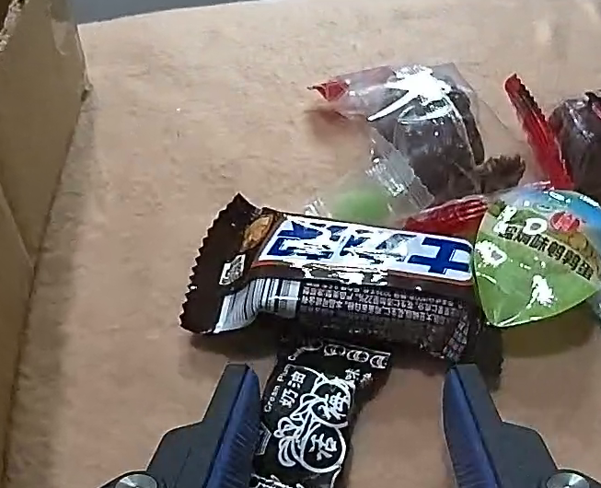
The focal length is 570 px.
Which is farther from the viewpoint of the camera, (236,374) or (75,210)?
(75,210)

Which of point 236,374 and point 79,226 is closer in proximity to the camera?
point 236,374

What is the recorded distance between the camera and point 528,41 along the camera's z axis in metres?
0.248

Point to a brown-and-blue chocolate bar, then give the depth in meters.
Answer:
(340, 282), 0.135 meters

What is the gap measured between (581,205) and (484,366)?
2.27 inches

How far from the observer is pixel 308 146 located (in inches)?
7.52

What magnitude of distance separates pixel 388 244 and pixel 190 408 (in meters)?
0.064

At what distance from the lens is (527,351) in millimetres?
144

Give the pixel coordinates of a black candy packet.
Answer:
[313,434]

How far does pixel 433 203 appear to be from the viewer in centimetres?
16.2

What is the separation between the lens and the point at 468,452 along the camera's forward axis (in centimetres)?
9.1

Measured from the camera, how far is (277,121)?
7.84 inches

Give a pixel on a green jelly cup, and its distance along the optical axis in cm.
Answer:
(532, 267), 14.1 cm

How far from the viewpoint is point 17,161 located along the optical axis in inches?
5.27

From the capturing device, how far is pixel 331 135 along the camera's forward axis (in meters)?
0.195

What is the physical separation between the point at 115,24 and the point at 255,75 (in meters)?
0.082

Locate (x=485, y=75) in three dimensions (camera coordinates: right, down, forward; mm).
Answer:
(78, -73, 226)

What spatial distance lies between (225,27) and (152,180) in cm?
9.9

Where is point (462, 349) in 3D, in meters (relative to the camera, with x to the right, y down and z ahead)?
(0.040, 0.026, 0.134)

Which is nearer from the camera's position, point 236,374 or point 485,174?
point 236,374
